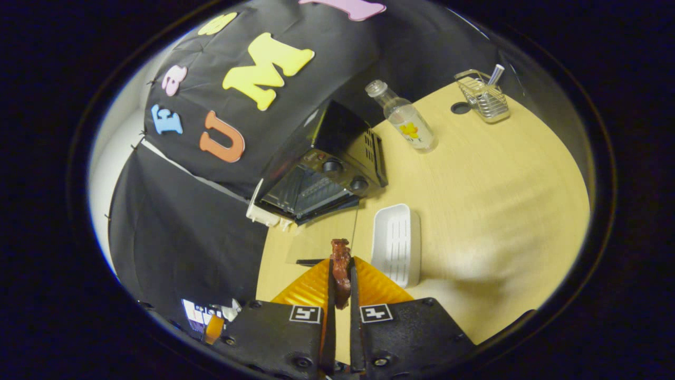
The estimated distance from the point at <324, 110> to the white tray at <396, 248> is 35cm.
The straight-line distance between the point at <340, 86> and the food at <340, 267> is 63cm.
The food at <340, 267> lies at roughly 11cm from the camera.
Seen from the camera, the white tray at <396, 248> lies at a depth of 26cm.
The distance from the point at <469, 178> to the point at <355, 73> is 52cm.
The point at <354, 294> and the point at <216, 95> are 93cm apart.
